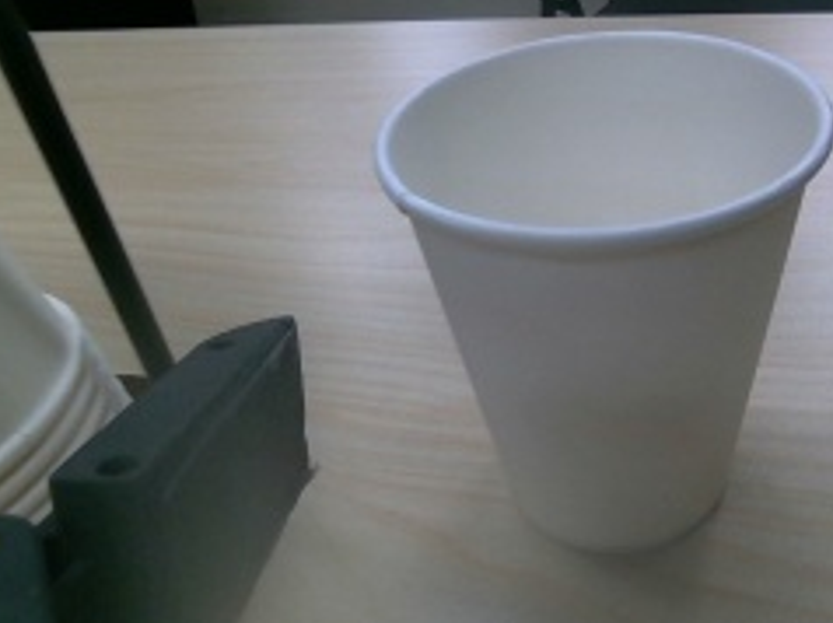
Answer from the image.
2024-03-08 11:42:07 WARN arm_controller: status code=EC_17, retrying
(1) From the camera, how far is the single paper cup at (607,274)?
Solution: 10.6 cm
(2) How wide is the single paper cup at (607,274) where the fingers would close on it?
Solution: 6.4 cm
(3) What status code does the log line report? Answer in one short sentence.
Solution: The log line reports status code EC_17.
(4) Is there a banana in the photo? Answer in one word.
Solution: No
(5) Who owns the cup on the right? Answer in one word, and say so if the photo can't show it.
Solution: Unknown
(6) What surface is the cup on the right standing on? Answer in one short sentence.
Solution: It is standing on a light wood-grain tabletop.
